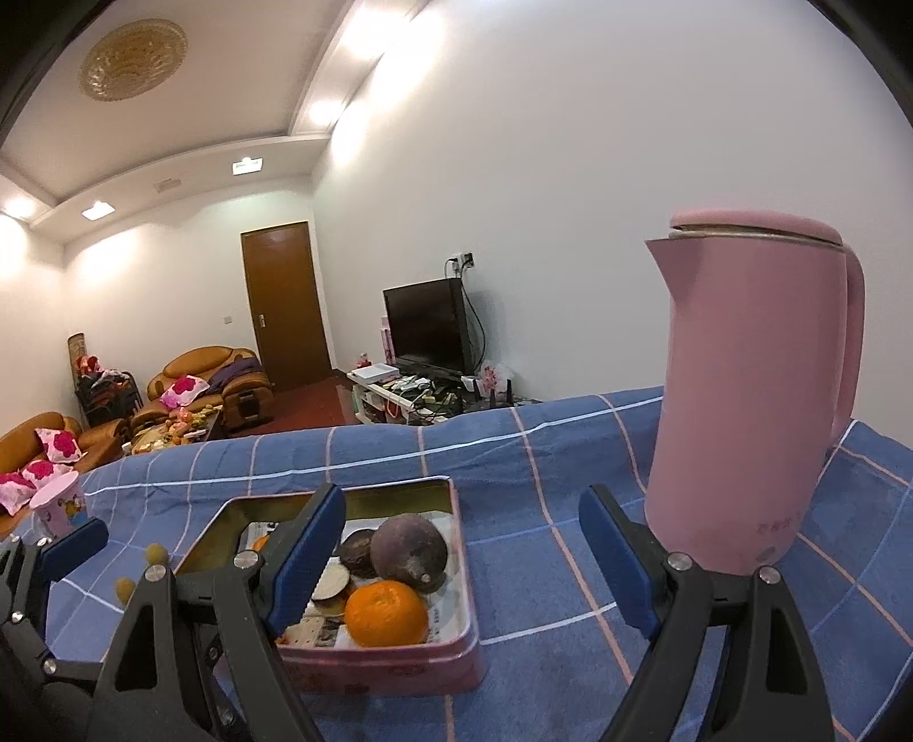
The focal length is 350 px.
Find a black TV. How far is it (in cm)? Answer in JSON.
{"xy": [426, 315], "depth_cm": 174.3}
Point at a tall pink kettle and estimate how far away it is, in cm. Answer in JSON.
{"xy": [743, 410], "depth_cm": 13.7}
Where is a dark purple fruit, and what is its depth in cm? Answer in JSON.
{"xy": [407, 544], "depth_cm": 19.0}
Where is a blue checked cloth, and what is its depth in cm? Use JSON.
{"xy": [562, 655], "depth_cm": 14.2}
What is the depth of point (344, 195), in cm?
275.6
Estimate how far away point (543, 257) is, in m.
1.23
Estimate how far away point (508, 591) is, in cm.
19.7
